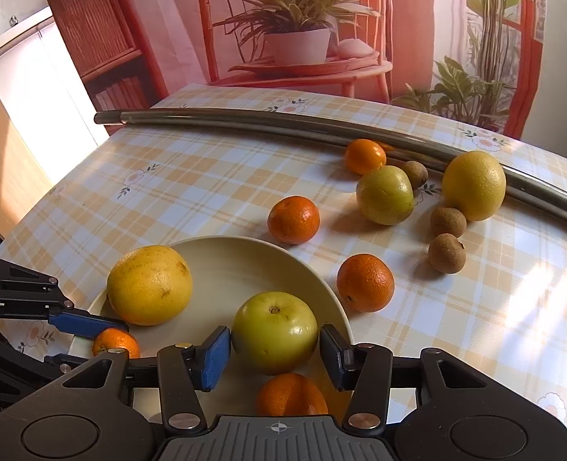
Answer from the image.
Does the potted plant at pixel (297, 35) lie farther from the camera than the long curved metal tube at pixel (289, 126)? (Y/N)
Y.
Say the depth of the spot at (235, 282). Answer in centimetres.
21.4 cm.
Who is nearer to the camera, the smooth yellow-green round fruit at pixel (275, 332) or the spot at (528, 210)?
The smooth yellow-green round fruit at pixel (275, 332).
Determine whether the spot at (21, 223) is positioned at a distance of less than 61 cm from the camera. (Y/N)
Y.
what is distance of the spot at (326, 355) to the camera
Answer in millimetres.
123 mm.
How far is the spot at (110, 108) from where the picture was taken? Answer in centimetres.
62.7 cm.
